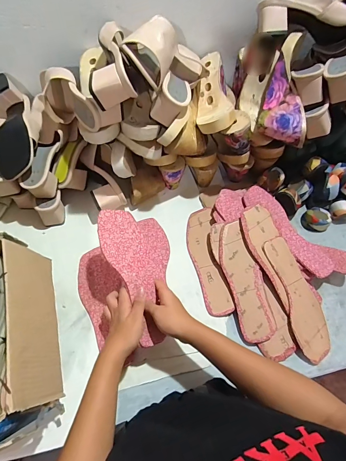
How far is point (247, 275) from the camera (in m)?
0.58
